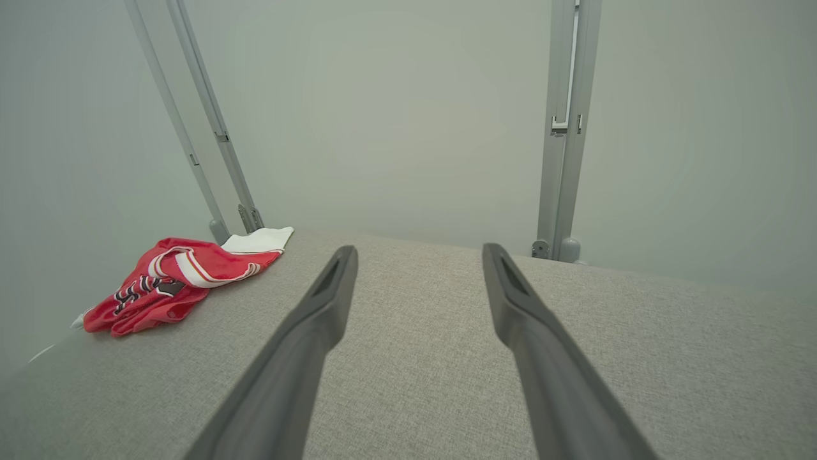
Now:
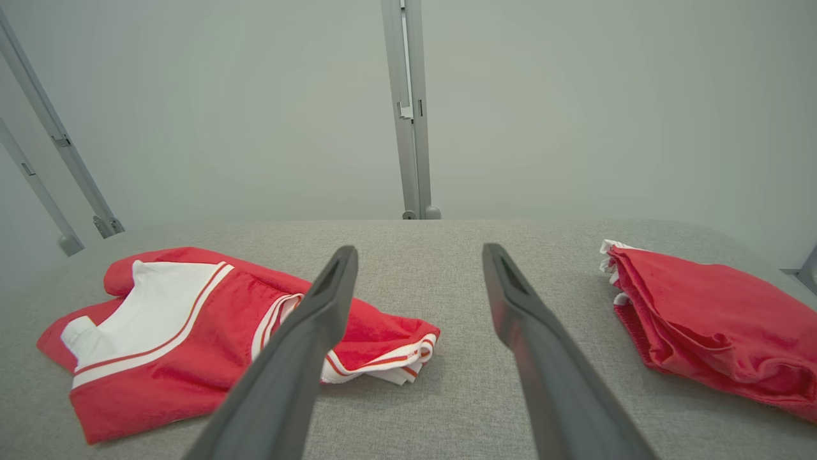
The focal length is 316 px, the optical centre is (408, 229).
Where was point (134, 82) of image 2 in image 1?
[286, 88]
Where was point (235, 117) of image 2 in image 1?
[370, 125]
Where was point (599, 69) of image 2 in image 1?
out of view
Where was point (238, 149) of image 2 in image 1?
[368, 156]
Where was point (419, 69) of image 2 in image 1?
[585, 79]
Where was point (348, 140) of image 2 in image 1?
[484, 156]
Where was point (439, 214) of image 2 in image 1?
[578, 249]
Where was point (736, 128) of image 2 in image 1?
out of view
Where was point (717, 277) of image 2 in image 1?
out of view
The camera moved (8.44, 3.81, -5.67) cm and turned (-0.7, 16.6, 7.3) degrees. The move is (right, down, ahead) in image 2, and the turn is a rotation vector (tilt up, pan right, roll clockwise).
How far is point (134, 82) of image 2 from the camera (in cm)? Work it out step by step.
Same point in image 1: (286, 88)
Lens distortion: too large to triangulate
Estimated depth ≈ 75.7 cm
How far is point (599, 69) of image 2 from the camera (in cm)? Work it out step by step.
Same point in image 1: out of view, so can't triangulate
Estimated depth ≈ 60.4 cm
